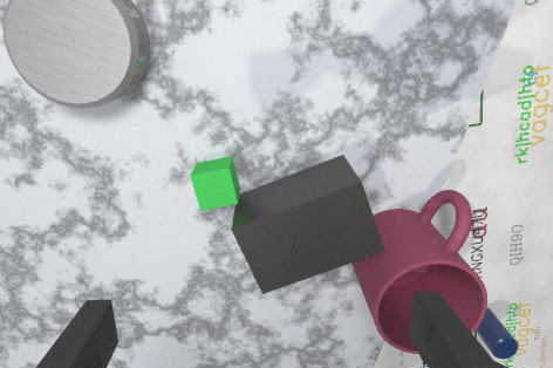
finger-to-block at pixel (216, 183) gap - 156 mm
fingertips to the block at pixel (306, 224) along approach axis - 121 mm
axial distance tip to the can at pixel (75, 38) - 146 mm
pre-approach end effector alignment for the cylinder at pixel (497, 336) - 199 mm right and 146 mm down
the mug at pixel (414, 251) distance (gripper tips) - 162 mm
